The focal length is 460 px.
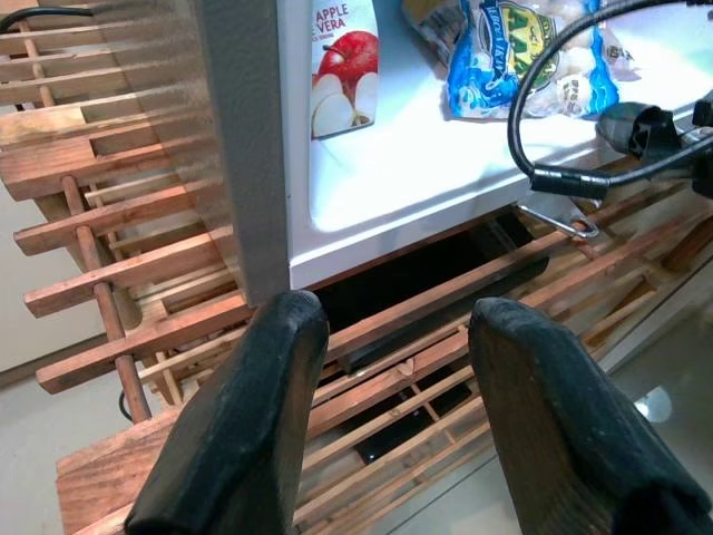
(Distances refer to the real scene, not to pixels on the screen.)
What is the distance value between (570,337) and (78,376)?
0.662 feet

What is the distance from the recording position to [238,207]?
0.17m

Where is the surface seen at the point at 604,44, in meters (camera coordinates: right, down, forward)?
(0.183, -0.170, 0.342)

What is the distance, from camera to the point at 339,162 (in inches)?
9.75

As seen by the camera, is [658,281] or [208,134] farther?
[658,281]

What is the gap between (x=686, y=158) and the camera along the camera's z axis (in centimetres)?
19.6

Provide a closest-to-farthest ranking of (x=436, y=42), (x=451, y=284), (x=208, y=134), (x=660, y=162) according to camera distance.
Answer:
(x=208, y=134)
(x=660, y=162)
(x=451, y=284)
(x=436, y=42)

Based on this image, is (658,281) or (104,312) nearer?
(104,312)

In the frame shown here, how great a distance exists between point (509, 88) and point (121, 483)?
293 mm

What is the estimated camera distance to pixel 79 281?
0.730ft

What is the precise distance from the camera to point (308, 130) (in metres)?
0.17

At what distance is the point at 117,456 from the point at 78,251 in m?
0.14

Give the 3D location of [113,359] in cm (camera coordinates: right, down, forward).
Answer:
(-11.3, 4.2, 20.0)

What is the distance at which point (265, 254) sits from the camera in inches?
7.73

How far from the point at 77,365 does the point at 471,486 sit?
0.78m

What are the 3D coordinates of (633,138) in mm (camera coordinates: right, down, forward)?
(154, -73, 256)

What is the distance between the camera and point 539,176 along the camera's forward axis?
0.20 metres

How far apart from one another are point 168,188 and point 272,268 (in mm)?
113

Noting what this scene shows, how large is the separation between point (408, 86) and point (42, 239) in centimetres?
23.7

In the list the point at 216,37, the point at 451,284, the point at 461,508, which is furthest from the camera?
the point at 461,508

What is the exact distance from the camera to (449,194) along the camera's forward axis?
9.85 inches

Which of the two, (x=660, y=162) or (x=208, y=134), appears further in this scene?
(x=660, y=162)

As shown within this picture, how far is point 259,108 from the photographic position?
0.467 ft
